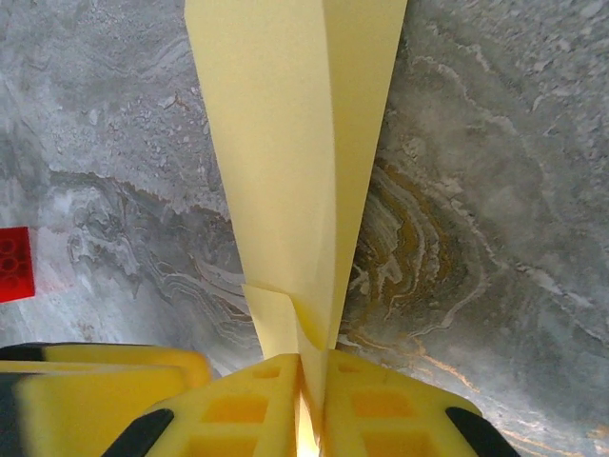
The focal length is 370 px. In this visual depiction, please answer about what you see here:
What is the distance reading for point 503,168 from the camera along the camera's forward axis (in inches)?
3.77

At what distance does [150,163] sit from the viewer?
19.7 cm

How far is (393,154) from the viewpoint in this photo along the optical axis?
114mm

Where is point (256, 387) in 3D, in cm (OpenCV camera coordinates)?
(-1.0, 3.1, 7.2)

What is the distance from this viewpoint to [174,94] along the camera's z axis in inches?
7.04

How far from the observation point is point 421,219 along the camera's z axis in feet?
0.36

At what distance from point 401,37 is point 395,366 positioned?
101 millimetres

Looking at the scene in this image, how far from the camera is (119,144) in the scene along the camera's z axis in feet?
0.71

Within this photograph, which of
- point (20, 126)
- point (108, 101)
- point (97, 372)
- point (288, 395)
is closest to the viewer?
point (288, 395)

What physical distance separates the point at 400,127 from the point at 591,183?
0.05 meters

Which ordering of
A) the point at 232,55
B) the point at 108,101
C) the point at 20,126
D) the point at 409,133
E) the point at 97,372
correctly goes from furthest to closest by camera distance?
the point at 20,126
the point at 108,101
the point at 232,55
the point at 409,133
the point at 97,372

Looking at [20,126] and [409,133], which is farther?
[20,126]

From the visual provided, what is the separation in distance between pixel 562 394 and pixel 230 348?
0.13 metres

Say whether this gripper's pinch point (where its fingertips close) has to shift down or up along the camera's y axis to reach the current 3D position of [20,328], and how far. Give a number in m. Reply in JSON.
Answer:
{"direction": "down", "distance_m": 0.066}

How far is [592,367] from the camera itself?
0.09 m

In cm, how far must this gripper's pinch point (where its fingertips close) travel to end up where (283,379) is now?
1.9

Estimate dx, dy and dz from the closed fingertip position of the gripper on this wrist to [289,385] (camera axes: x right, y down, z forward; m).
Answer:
(-0.004, -0.005, -0.020)

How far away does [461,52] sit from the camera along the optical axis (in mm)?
99

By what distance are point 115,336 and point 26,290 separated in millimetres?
155

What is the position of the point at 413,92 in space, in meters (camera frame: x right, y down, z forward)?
(0.031, -0.040, 0.108)

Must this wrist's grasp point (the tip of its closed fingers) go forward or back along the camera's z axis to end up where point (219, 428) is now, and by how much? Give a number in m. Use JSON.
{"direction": "back", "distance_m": 0.034}

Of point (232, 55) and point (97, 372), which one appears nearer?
point (97, 372)

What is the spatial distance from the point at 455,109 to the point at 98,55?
0.22 m

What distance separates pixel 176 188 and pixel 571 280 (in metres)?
0.16

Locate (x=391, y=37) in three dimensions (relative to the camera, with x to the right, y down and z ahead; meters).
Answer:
(0.025, -0.055, 0.106)

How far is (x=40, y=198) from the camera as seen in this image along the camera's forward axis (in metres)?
0.30

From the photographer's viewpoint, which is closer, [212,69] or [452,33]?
[452,33]
